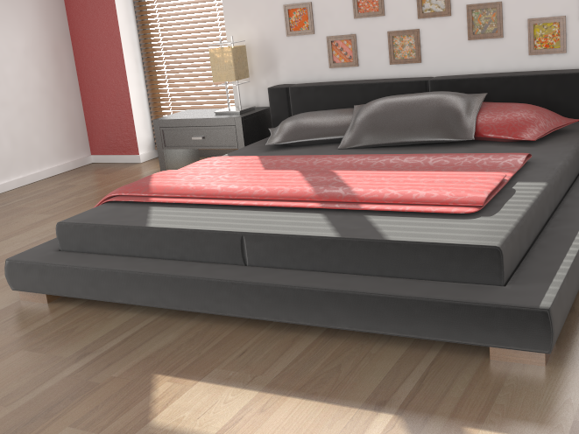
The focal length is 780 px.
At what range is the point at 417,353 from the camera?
2.40m

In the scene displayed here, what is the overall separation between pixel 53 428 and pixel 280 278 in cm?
86

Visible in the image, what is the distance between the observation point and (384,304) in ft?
7.89

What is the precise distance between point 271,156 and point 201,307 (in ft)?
4.35

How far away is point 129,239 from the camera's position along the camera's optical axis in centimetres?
305

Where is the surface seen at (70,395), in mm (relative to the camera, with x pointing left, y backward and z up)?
(671, -2385, -546)

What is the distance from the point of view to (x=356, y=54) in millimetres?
4822

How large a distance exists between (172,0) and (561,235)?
151 inches

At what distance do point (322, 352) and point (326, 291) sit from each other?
19cm

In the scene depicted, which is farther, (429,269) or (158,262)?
(158,262)

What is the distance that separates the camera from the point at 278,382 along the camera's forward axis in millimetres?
2319

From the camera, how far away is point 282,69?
5.11 m

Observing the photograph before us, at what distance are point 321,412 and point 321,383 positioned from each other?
165 millimetres

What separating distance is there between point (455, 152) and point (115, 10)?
3.16 m

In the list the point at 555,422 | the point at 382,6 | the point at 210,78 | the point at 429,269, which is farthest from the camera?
the point at 210,78

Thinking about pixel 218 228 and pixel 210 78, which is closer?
pixel 218 228

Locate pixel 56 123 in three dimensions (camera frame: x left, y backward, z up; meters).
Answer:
(1.78, -5.93, 0.71)

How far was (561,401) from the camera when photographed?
6.74 feet

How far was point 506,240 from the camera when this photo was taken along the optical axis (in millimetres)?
2417

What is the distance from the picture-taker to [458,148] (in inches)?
149

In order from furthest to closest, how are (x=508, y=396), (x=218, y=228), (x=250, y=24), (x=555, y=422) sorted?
(x=250, y=24)
(x=218, y=228)
(x=508, y=396)
(x=555, y=422)

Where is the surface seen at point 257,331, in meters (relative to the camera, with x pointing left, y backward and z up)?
(0.11, -2.70, -0.40)

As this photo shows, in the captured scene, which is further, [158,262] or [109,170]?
[109,170]
